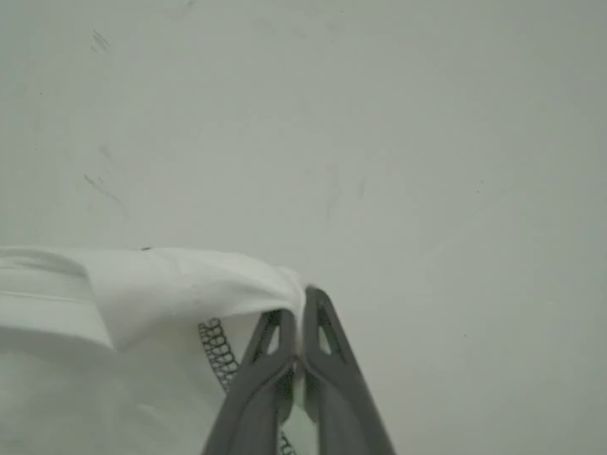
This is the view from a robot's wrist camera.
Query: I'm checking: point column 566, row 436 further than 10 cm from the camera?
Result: yep
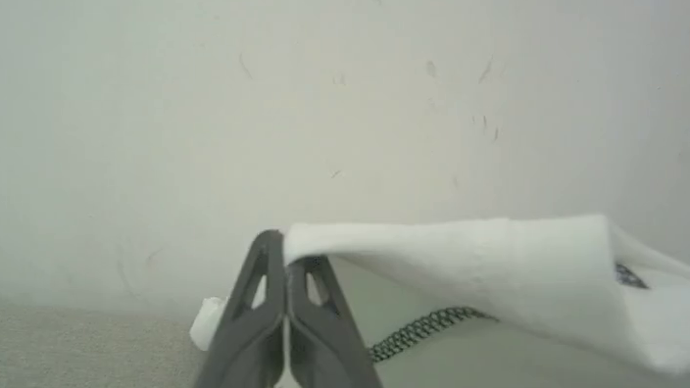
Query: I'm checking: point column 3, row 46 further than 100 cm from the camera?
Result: nope
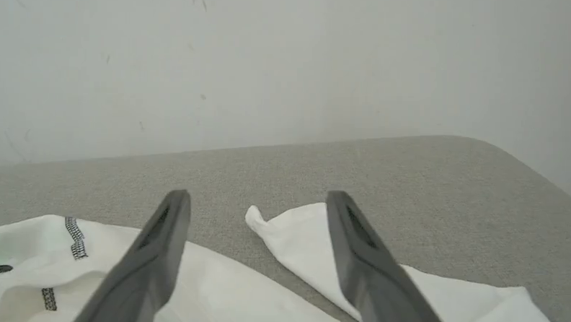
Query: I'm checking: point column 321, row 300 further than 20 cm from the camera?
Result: yep
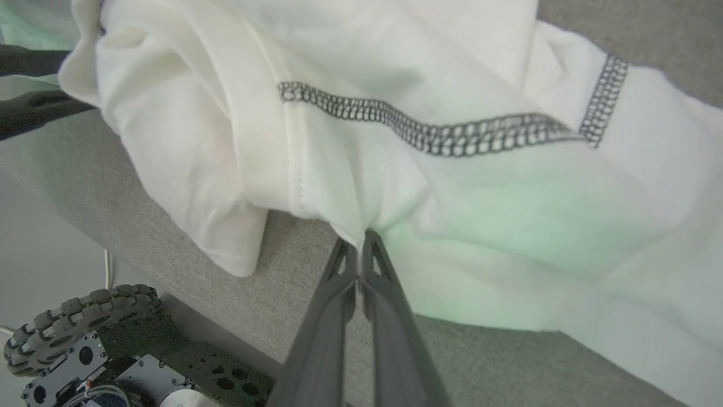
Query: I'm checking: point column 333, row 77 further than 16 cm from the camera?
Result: nope
